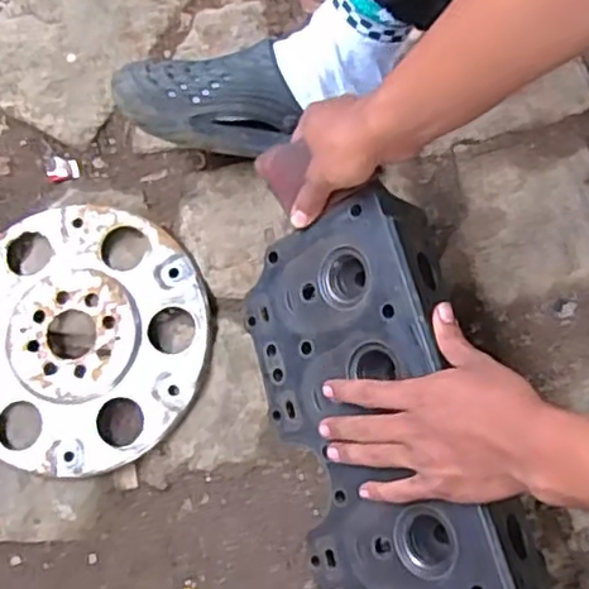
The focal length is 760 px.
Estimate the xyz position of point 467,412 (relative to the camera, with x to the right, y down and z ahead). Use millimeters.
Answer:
(118, 80, 517)

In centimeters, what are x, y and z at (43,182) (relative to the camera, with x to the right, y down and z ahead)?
(-27.0, -12.1, 81.5)

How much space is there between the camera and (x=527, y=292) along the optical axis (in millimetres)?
749

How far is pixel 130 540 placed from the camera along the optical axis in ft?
2.38

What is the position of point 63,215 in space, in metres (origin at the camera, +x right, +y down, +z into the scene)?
(-0.238, -0.082, 0.781)

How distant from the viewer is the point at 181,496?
2.391 feet

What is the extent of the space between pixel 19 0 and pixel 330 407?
0.60m

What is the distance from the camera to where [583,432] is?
1.476 feet

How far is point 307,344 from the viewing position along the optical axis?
2.129 ft

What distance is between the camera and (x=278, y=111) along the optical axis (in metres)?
0.72

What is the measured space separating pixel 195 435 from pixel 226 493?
63 mm

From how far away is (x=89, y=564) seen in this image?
723 mm

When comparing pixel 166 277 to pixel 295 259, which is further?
pixel 166 277

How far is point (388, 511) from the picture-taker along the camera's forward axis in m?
0.59

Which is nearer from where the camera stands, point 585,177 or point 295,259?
point 295,259

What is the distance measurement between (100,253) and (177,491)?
9.75 inches

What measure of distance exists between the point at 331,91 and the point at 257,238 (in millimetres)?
163

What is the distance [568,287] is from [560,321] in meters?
0.04

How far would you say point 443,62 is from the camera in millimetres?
469

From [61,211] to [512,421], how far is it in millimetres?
509
